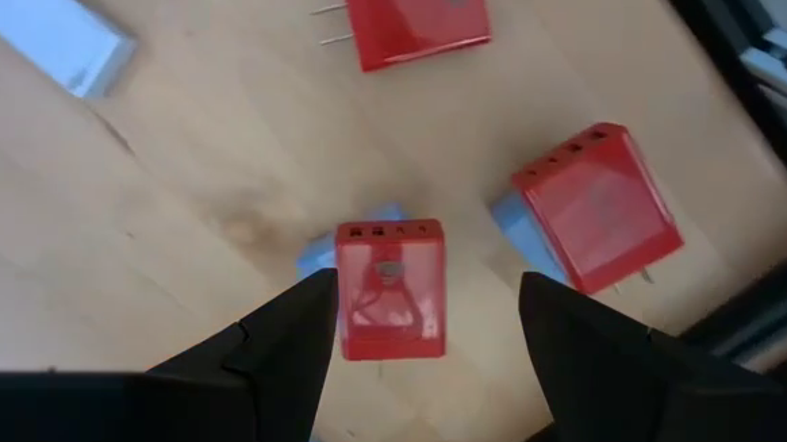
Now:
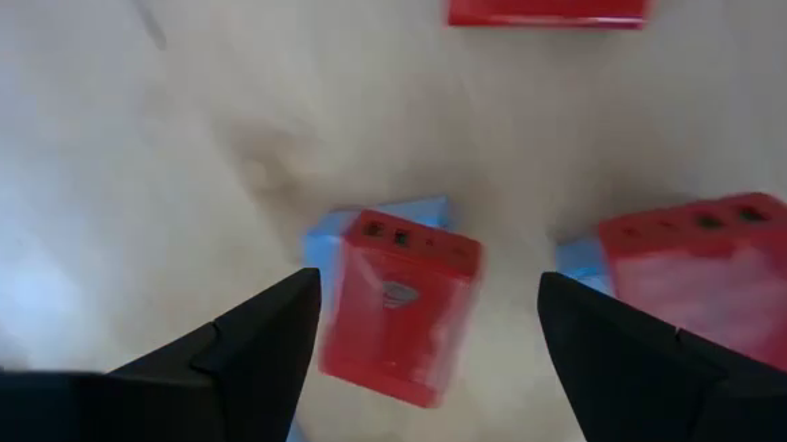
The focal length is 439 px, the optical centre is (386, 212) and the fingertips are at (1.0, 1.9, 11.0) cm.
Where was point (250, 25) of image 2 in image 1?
[205, 115]
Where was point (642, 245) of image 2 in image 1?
[542, 177]
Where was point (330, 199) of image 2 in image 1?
[305, 233]
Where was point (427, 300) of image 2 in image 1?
[412, 268]
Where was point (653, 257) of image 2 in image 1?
[551, 181]
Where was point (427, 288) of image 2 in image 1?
[410, 258]
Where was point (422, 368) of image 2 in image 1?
[426, 323]
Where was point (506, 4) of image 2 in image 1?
[398, 47]
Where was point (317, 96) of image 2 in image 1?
[274, 154]
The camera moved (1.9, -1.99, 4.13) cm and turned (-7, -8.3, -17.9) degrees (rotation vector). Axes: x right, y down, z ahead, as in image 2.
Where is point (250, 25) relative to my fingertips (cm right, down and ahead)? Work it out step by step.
In image 1: (205, 115)
Lens distortion: small
Without the rotation = (205, 115) rotated by (7, 8.3, 17.9) degrees = (315, 21)
Shift in x = 315 − 250 = 65 px
Pixels from centre = 315 − 386 = -71 px
Depth = (focal length × move right − pixels from centre × move ahead) / shift = (439 × 1.9 − (-71) × 4.13) / 65 = (834.1 − (-293.23)) / 65 = 1127.33 / 65 = 17.3 cm
Right of the camera = (x − centre x) × depth / focal length = (250 − 386) × 17.3 / 439 = -5.4 cm
Down from the camera = (y − centre y) × depth / focal length = (25 − 212) × 17.3 / 439 = -7.4 cm
Offset = (right, down, depth) − fingertips = (-5.4, -7.4, 17.3) − (1.0, 1.9, 11.0) = (-6.4, -9.3, 6.3) cm
If I closed now, would that point be between the fingertips? no
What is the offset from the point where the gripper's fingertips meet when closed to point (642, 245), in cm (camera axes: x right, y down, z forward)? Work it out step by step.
In image 1: (542, 177)
Lens distortion: small
Without the rotation = (542, 177) rotated by (7, 8.3, 17.9) degrees = (632, 183)
Shift in y = 183 − 245 = -62 px
Pixels from centre = 183 − 212 = -29 px
Depth = (focal length × move down − pixels from centre × move ahead) / shift = (439 × (-1.99) − (-29) × 4.13) / (-62) = (-873.61 − (-119.77)) / (-62) = -753.84 / (-62) = 12.2 cm
Right of the camera = (x − centre x) × depth / focal length = (642 − 386) × 12.2 / 439 = 7.1 cm
Down from the camera = (y − centre y) × depth / focal length = (245 − 212) × 12.2 / 439 = 0.9 cm
Offset = (right, down, depth) − fingertips = (7.1, 0.9, 12.2) − (1.0, 1.9, 11.0) = (6.1, -1.0, 1.2) cm
If I closed now, would that point be between the fingertips? no
